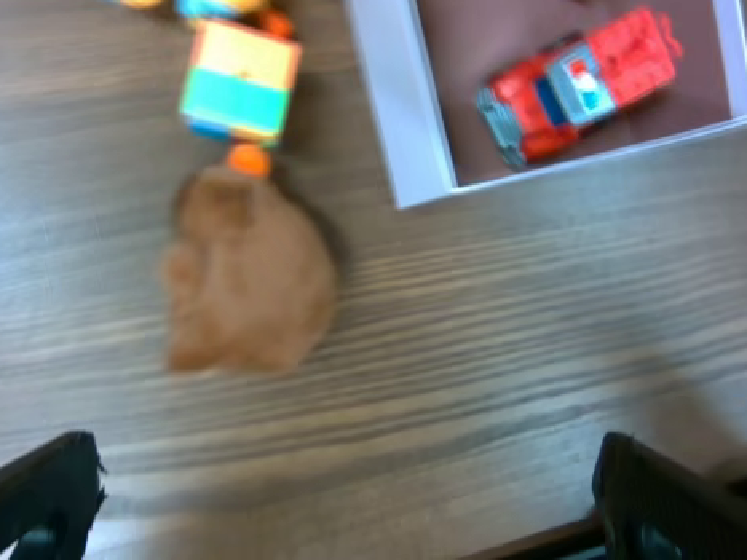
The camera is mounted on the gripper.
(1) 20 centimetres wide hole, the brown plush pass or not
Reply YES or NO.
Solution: YES
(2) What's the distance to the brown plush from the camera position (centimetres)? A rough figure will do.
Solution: 26
